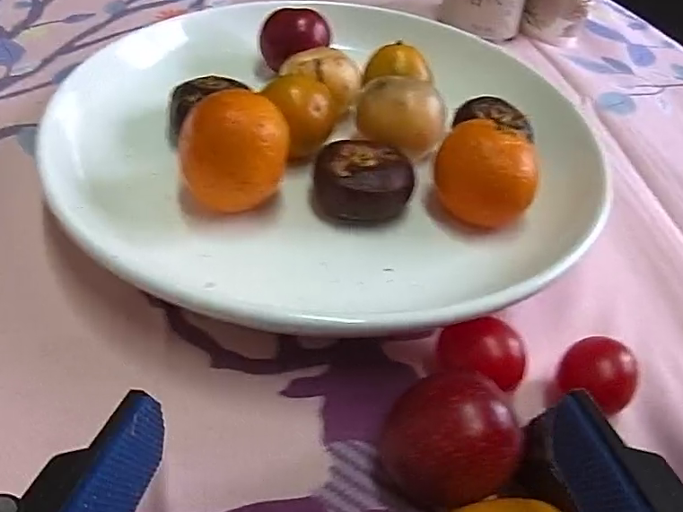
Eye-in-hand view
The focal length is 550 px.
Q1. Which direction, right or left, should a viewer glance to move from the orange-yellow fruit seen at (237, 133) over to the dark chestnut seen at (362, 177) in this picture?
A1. right

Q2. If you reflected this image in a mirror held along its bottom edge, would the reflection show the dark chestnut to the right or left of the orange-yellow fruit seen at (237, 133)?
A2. right

